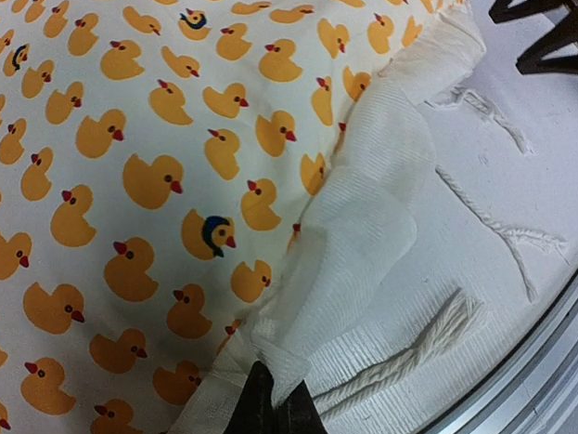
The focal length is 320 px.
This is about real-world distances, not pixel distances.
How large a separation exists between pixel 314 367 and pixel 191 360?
0.09 meters

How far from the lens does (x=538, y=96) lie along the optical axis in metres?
0.29

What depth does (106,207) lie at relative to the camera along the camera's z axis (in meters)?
0.12

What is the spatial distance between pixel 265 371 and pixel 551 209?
305 millimetres

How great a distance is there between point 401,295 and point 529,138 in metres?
0.23

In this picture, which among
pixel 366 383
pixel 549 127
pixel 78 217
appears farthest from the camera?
pixel 549 127

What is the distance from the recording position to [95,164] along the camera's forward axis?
121 mm

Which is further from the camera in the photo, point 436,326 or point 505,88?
point 505,88

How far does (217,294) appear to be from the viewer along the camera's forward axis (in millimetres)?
129

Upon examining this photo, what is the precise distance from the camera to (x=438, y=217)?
22.7 cm

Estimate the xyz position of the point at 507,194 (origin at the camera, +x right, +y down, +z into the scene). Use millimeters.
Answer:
(196, -19, 237)

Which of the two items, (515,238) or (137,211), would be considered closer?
(137,211)

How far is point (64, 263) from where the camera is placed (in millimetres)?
112

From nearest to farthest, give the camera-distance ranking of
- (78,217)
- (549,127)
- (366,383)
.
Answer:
1. (78,217)
2. (366,383)
3. (549,127)

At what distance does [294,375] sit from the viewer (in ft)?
0.27

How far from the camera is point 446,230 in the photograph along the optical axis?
0.22 metres

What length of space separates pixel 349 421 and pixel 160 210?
0.17 metres

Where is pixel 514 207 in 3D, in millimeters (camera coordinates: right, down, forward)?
(200, -7, 233)

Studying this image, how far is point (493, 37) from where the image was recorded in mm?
319

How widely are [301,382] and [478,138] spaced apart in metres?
0.28

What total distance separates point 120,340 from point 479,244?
248mm

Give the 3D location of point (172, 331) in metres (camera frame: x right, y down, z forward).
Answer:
(-0.050, 0.049, 0.124)

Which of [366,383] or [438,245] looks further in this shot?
[438,245]
